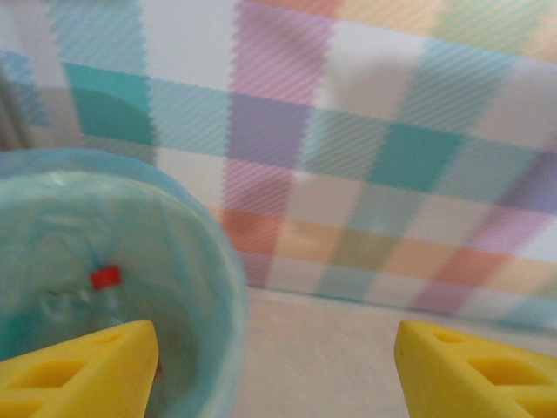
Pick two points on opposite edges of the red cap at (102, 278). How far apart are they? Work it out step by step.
True size ≈ 3.2 cm
Edges: (91, 282), (119, 273)
Size in the image = √((119 − 91)² + (282 − 273)²) = 29 px
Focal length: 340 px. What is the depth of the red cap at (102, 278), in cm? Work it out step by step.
Depth = focal length × true size / size in the image = 340 × 3.2 / 29 = 37.5 cm
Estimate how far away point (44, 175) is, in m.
0.29
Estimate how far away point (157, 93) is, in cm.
36.7
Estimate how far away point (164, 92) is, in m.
0.36
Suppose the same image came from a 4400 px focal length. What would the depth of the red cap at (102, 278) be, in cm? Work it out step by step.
Depth = focal length × true size / size in the image = 4400 × 3.2 / 29 = 485.5 cm
